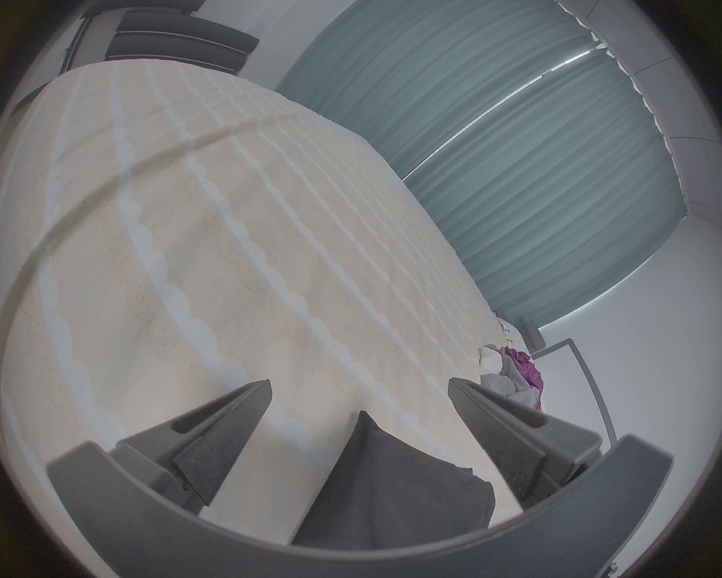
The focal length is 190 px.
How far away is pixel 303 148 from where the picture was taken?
1.079ft

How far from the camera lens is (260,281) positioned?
14.6 centimetres

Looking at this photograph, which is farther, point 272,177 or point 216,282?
point 272,177

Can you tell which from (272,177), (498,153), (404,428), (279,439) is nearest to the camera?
(279,439)

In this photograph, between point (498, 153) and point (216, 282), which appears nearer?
point (216, 282)

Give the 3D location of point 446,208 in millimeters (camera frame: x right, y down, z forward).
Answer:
(630, -594, 1294)

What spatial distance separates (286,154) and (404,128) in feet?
4.44

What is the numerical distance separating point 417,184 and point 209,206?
4.804 feet

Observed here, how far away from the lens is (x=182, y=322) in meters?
0.09

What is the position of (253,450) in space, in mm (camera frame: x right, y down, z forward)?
(-63, 95, 86)

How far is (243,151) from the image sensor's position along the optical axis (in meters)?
0.20

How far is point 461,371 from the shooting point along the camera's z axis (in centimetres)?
33.3

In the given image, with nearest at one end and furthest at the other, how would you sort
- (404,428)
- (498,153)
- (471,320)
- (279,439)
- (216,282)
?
(279,439) → (216,282) → (404,428) → (471,320) → (498,153)

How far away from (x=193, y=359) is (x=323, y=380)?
0.09m

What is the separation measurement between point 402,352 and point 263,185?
0.865ft

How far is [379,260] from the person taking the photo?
31.0 centimetres

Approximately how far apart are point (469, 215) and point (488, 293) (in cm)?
65.6

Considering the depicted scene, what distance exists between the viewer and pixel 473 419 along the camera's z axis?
65 mm

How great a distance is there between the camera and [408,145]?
1190 millimetres

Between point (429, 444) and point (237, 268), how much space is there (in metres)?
0.27

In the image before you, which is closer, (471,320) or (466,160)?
(471,320)

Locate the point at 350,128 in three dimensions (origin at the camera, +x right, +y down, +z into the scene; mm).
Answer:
(-78, -1280, 1276)

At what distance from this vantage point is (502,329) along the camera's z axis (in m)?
1.11
